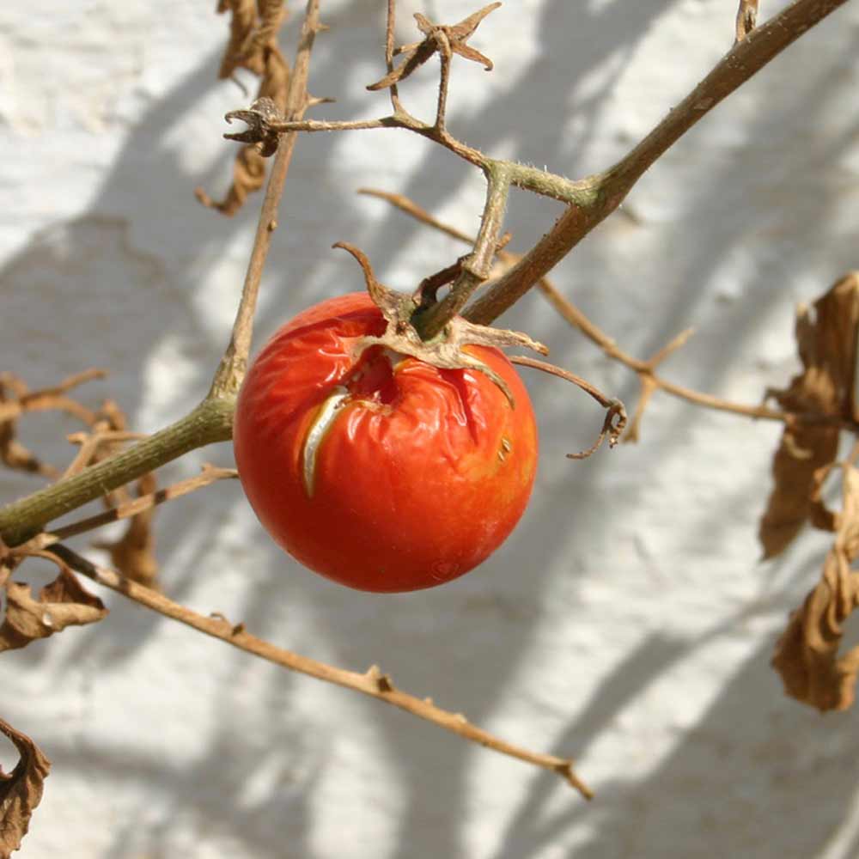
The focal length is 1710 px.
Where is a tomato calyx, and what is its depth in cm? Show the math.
Position in the image: (438, 344)
Edge pixels: (335, 246), (548, 353)
Span in pixels = sqrt((548 - 335)**2 + (353 - 246)**2) = 238 px
Physical span ~ 3.7 cm
Distance = focal length * physical span / span in pixels = 1710 * 3.7 / 238 = 26.6 cm
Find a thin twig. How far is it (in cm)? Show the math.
Position in the image: (316, 668)
Edge pixels: (54, 552), (591, 793)
Span in pixels = sqrt((591 - 54)**2 + (793 - 552)**2) = 589 px
Physical span ~ 11.6 cm
Distance = focal length * physical span / span in pixels = 1710 * 11.6 / 589 = 33.7 cm
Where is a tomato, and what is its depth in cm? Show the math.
Position in the image: (380, 453)
Edge pixels: (244, 383), (517, 520)
Span in pixels = sqrt((517 - 244)**2 + (520 - 383)**2) = 305 px
Physical span ~ 4.8 cm
Distance = focal length * physical span / span in pixels = 1710 * 4.8 / 305 = 26.9 cm
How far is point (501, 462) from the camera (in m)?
0.268
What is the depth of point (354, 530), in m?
0.263
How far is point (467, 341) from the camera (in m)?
0.264
